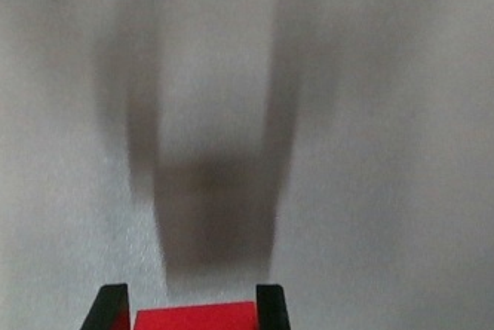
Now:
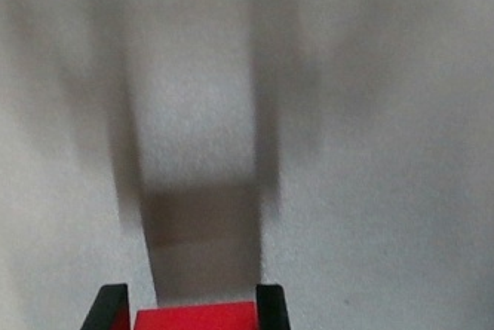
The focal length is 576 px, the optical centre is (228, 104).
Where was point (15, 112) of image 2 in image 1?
out of view
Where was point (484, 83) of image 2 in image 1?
out of view
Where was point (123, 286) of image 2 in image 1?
on the gripper
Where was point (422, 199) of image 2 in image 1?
out of view
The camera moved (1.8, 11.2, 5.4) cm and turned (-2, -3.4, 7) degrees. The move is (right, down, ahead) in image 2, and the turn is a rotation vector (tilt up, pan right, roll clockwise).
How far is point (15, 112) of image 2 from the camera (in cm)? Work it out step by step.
Match in image 1: out of view, so can't triangulate
Depth by eye ≈ 16.7 cm
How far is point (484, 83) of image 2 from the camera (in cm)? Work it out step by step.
Match in image 1: out of view, so can't triangulate
Depth by eye ≈ 16.8 cm
